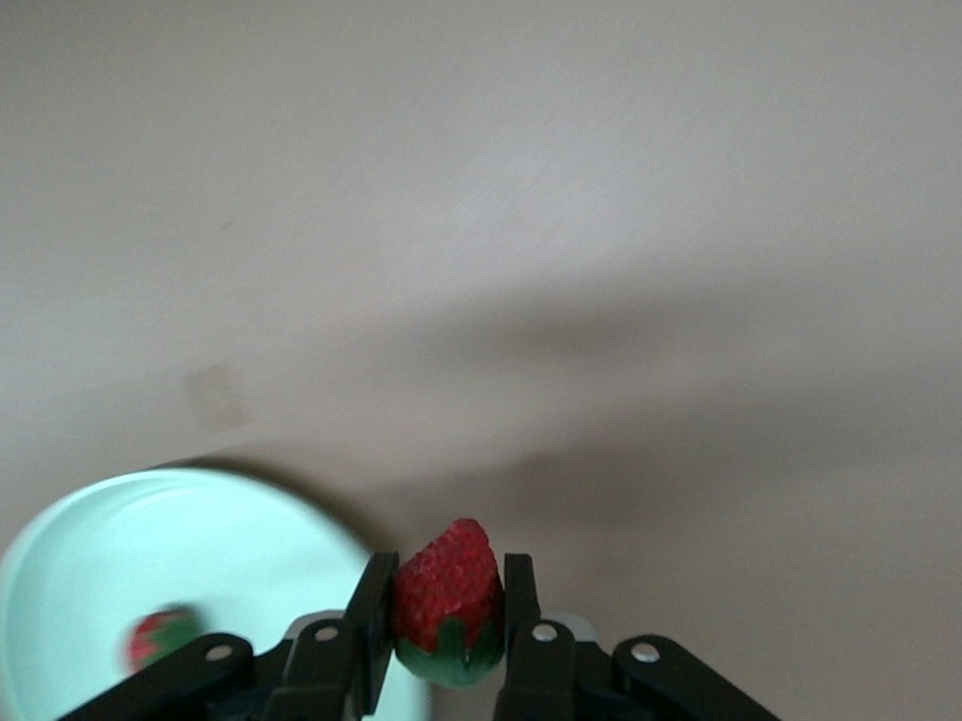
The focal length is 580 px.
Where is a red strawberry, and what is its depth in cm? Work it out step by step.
Pixel: (444, 597)
Edges: (447, 527), (447, 687)
Size in pixels = 687 − 527 = 160 px
Physical size ≈ 3.8 cm
Depth = focal length × physical size ÷ size in pixels = 580 × 3.8 ÷ 160 = 13.8 cm
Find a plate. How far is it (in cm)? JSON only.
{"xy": [89, 558], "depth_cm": 26.9}
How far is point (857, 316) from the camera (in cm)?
22.1
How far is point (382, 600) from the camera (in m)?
0.137
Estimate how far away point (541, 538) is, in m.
0.251
